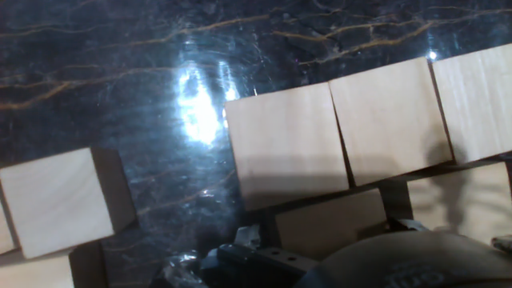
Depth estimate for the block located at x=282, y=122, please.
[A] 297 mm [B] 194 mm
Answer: B
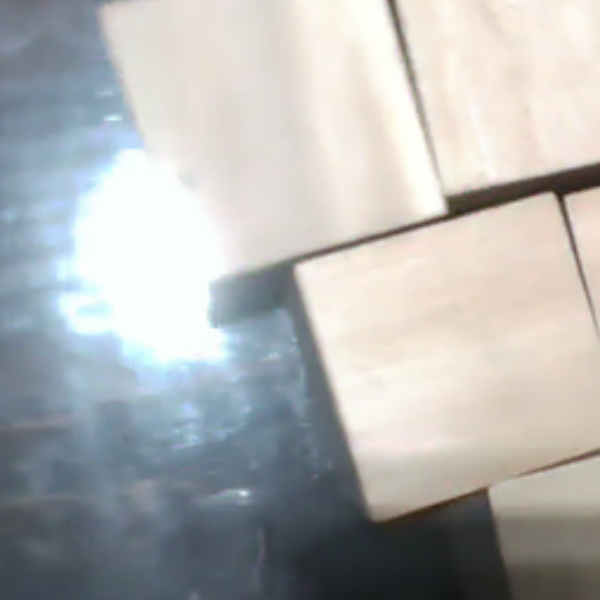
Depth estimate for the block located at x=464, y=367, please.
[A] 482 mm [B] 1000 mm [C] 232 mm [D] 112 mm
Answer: C
